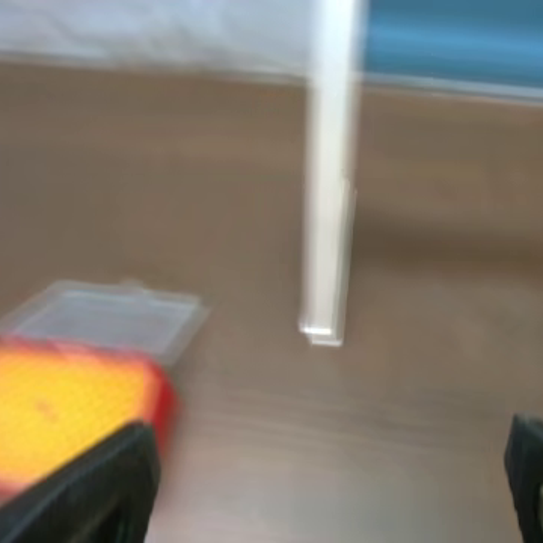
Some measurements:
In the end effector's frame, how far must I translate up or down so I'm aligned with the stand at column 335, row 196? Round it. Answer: 3 cm down
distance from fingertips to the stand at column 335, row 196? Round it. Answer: 22 cm
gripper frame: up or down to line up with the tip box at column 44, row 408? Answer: Down
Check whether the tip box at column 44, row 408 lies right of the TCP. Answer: No
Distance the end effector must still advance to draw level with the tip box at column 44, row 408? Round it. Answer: 16 cm
